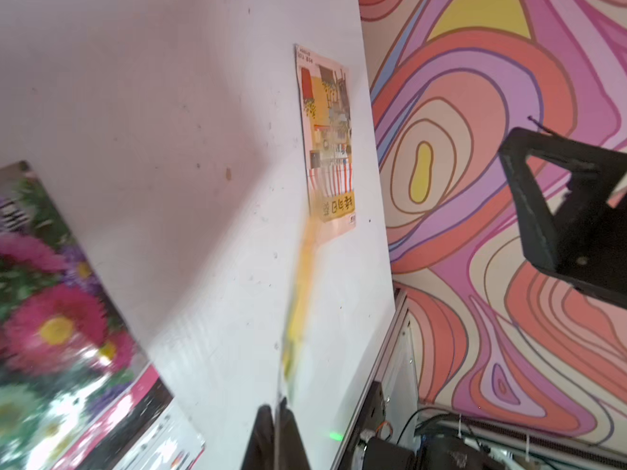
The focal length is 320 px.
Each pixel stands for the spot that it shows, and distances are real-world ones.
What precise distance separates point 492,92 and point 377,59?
16.3 cm

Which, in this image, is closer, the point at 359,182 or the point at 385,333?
the point at 359,182

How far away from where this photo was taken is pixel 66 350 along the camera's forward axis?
0.119 meters

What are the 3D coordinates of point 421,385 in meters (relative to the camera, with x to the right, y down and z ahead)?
(0.228, 0.310, 0.724)

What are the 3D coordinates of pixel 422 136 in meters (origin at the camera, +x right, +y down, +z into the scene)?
(0.164, -0.142, 0.524)

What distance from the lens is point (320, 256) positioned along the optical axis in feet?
1.067

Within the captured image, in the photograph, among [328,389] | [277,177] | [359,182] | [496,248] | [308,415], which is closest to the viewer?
[277,177]

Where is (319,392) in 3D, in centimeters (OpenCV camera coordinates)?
(0.4, 15.1, 32.4)

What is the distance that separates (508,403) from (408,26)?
0.641 metres

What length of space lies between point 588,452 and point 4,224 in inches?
33.33

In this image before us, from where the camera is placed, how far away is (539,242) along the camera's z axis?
8.21 inches

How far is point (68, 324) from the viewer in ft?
0.394

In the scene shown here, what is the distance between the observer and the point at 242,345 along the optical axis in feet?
0.720

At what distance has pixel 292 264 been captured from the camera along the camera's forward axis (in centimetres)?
27.8

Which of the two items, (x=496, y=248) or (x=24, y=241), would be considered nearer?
(x=24, y=241)

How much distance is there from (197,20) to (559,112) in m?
0.455

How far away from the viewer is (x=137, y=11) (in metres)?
0.150

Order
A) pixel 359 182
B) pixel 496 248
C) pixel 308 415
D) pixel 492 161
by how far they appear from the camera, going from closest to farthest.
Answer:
pixel 308 415 → pixel 359 182 → pixel 492 161 → pixel 496 248

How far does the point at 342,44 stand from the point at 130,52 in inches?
10.95

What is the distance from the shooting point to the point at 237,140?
0.215m

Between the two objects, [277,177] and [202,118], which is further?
[277,177]

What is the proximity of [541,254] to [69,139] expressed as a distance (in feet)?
0.851

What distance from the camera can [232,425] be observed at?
209 millimetres
